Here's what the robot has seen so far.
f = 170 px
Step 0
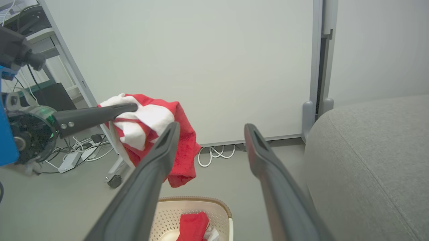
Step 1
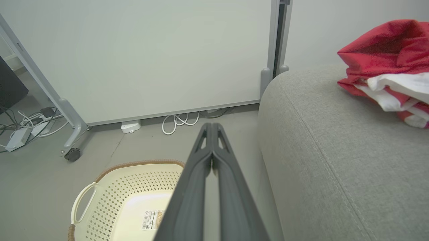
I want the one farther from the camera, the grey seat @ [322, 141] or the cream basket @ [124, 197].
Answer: the cream basket
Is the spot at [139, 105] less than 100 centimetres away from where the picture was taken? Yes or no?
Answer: yes
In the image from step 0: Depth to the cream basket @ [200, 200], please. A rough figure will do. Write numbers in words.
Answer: forty-eight centimetres
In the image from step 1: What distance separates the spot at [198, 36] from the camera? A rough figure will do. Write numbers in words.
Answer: sixty-one centimetres
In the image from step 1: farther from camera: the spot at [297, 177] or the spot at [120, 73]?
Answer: the spot at [120, 73]
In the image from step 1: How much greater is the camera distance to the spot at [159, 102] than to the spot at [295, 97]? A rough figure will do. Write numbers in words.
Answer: forty-four centimetres
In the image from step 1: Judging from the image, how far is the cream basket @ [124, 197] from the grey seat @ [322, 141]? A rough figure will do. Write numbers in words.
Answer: sixty-one centimetres
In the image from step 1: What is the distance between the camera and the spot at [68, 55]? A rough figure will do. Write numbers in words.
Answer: sixty-two centimetres
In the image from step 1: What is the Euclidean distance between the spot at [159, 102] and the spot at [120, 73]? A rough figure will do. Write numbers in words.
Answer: twenty centimetres
